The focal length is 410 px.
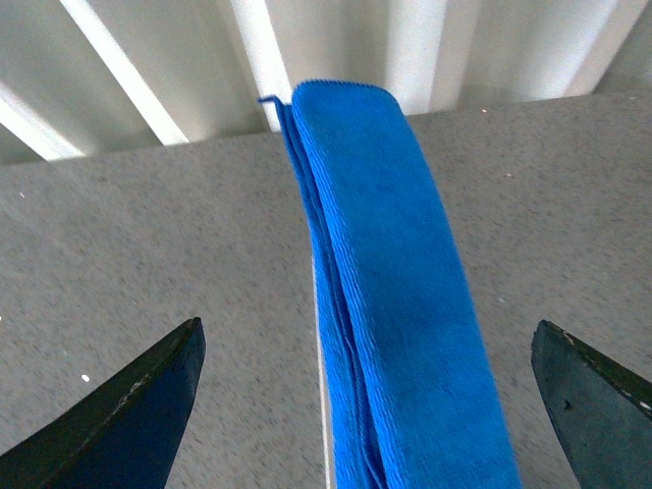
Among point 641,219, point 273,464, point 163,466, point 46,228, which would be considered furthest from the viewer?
point 46,228

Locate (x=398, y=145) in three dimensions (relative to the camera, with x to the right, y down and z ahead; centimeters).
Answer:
(4.9, -7.1, 27.4)

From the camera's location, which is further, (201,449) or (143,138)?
(143,138)

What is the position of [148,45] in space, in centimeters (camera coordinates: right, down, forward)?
(-16.6, -19.3, 37.8)

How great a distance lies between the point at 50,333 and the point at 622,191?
23.02 inches

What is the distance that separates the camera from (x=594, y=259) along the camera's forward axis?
0.368m

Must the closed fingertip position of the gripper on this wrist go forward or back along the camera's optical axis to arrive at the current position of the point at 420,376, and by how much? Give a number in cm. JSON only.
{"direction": "forward", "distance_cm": 9.5}

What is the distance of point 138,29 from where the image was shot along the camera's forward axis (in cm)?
36.2

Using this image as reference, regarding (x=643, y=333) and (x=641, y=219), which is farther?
(x=641, y=219)

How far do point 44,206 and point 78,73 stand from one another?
0.160 meters

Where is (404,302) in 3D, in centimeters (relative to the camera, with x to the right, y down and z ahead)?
(4.1, 2.7, 21.3)

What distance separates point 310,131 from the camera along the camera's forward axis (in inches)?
10.21

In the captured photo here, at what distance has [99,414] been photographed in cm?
6.7

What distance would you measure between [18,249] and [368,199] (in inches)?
17.02

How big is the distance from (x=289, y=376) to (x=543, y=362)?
27.9cm

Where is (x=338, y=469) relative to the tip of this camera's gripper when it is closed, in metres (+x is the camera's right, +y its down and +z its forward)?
(-0.003, 0.083, 0.092)

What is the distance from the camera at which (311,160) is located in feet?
0.819

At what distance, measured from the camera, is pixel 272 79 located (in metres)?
0.429

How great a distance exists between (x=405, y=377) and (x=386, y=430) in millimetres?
26

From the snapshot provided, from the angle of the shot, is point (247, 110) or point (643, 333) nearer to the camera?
point (643, 333)

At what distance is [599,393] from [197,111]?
0.480 meters

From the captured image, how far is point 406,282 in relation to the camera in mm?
219

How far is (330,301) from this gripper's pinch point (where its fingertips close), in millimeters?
119

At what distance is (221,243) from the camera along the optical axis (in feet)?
1.390

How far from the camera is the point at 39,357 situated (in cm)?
38.9

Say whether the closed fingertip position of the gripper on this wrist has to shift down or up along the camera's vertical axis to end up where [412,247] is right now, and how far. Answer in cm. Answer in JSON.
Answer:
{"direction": "up", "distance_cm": 2.4}

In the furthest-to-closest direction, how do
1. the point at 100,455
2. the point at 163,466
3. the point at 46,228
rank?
the point at 46,228
the point at 163,466
the point at 100,455
